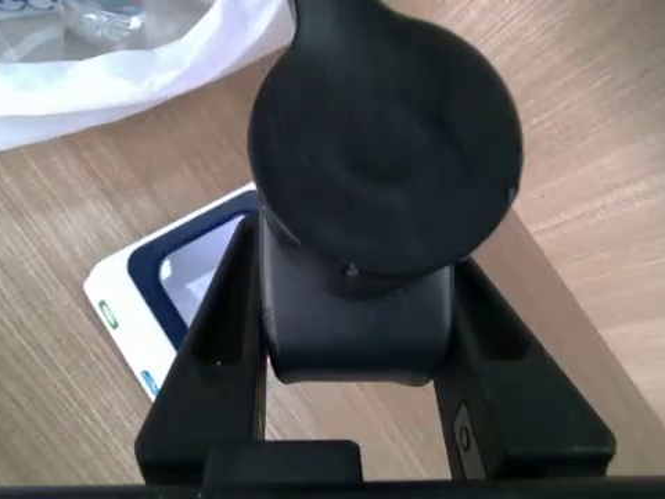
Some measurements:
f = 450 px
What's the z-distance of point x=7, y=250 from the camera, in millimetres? 249 mm
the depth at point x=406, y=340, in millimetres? 87 mm
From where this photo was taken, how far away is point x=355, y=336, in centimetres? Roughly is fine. 9 cm
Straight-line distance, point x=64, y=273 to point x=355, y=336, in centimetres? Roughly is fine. 24 cm
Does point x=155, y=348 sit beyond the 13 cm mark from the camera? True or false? true
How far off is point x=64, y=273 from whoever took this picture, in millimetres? 261 mm
